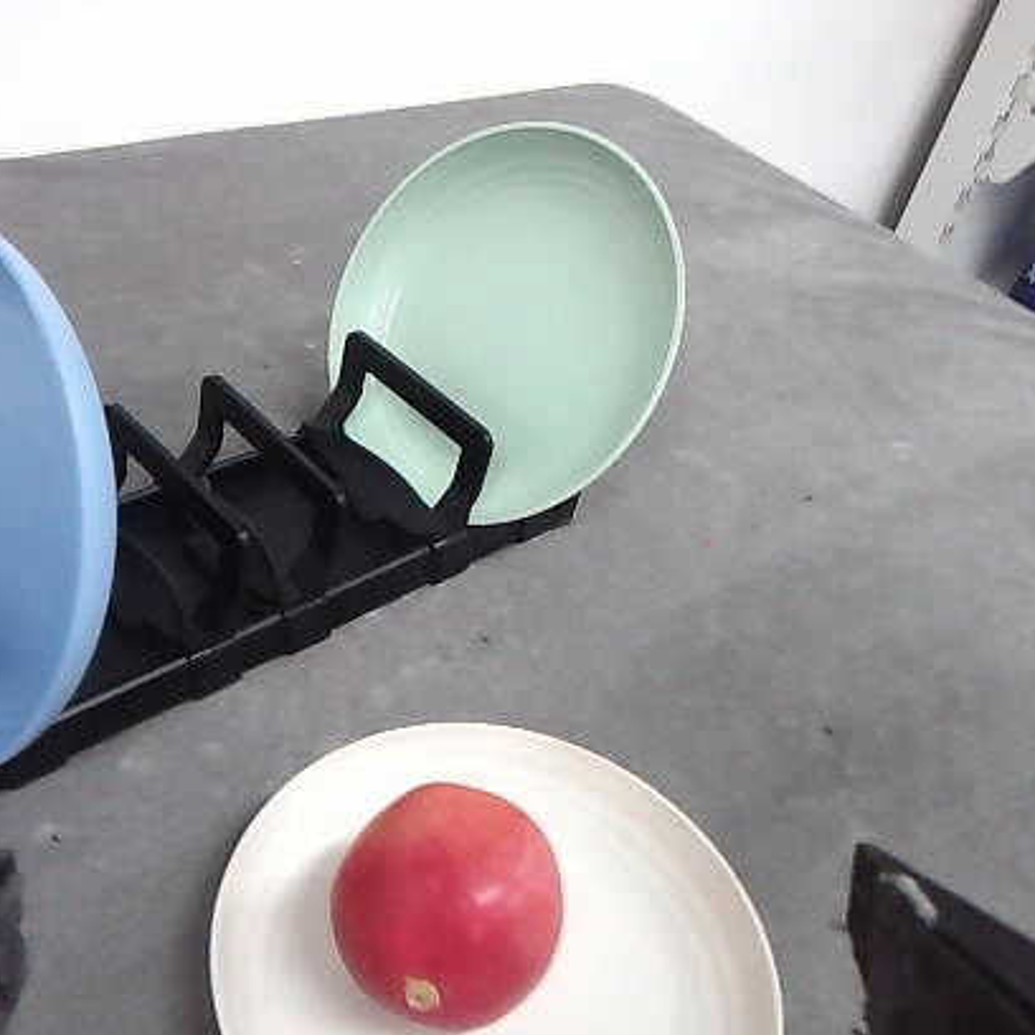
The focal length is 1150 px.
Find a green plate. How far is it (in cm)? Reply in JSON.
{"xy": [516, 267], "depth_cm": 60.1}
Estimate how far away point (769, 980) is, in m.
0.425
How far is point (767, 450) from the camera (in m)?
0.715
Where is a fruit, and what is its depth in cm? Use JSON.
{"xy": [447, 889], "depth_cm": 36.8}
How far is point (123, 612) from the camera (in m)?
0.512
